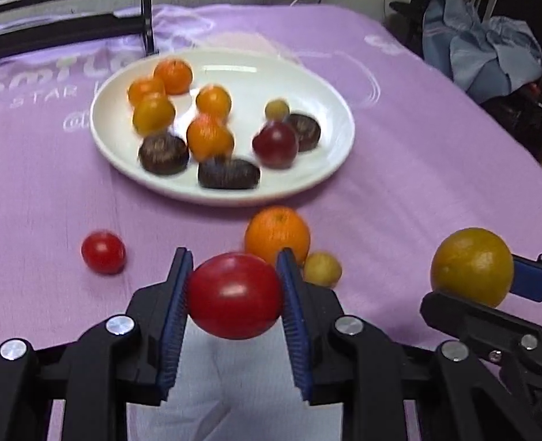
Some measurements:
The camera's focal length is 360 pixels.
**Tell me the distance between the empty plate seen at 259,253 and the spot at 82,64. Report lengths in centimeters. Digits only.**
no empty plate in view

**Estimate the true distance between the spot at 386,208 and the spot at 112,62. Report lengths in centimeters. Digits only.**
38.3

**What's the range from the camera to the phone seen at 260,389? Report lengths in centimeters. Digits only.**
not visible

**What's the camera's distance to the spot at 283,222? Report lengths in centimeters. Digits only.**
23.8

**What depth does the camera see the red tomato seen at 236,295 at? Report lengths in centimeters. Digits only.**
10.4

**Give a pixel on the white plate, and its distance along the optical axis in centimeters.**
331,161, 30.0 cm

